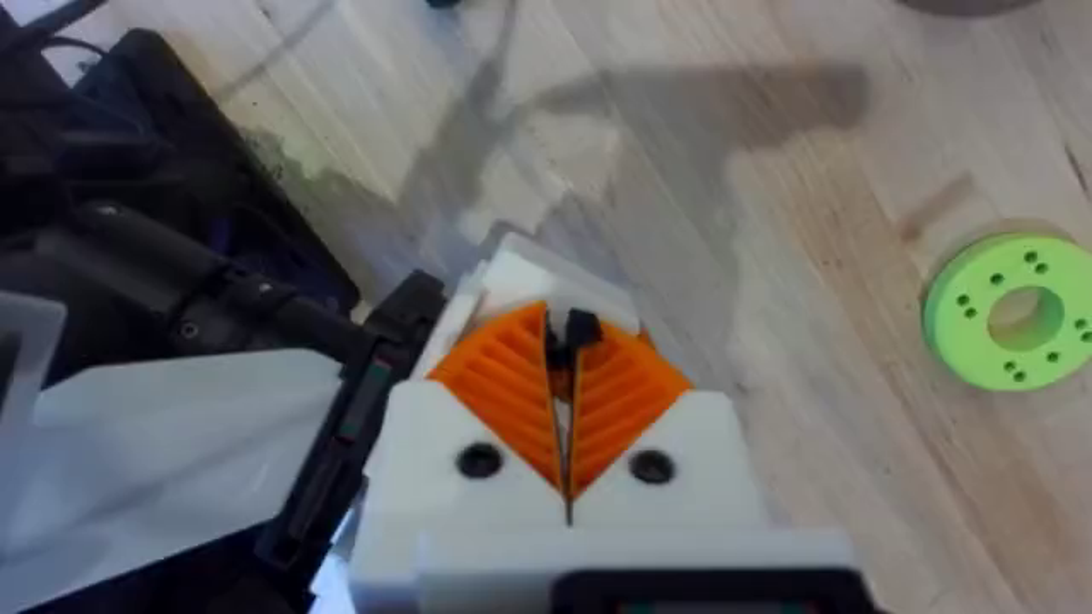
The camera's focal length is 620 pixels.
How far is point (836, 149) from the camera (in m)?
0.340
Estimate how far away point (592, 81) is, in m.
0.344
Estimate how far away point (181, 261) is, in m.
0.204
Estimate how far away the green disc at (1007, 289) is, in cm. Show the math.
Real size ≈ 8.9 cm
Opposite edges: (1007, 234), (1007, 389)
Apparent size = 389 − 234 = 155 px
Distance = focal length × real size / apparent size = 620 × 8.9 / 155 = 35.6 cm
